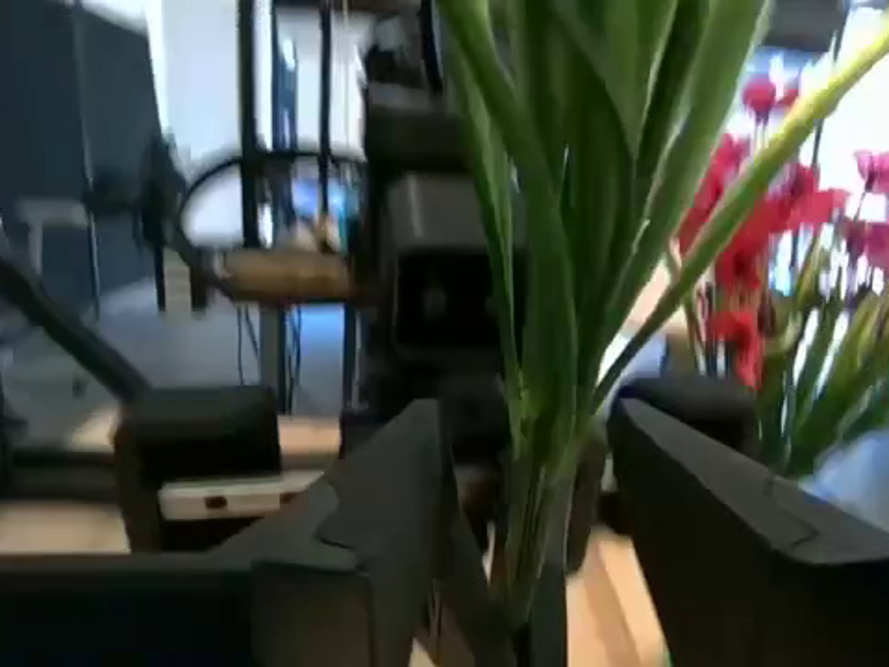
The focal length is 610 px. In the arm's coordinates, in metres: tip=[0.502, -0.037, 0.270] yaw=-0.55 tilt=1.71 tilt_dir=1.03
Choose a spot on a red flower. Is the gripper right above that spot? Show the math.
Red flower: at (884, 167)
Where the gripper would land: (542, 430)
Error right in the image ≈ 0.158 m
Error up in the image ≈ 0.167 m
Image right, in the arm's axes = (cos(yaw), sin(yaw)) = (cos(-0.55), sin(-0.55)) = (0.853, -0.523)
Image up, in the arm's axes = (-sin(yaw), cos(yaw)) = (0.523, 0.853)
Move = error right × image right + error up × image up = 0.158 × (0.853, -0.523) + 0.167 × (0.523, 0.853) = (0.222, 0.060) m
Target = tip + move = (0.502, -0.037) + (0.222, 0.060) = (0.724, 0.023) m
Distance to move = √(0.222² + 0.060²) = 0.230 m
Lined up (within 0.02 m)? 0.230 ≥ 0.02, so no
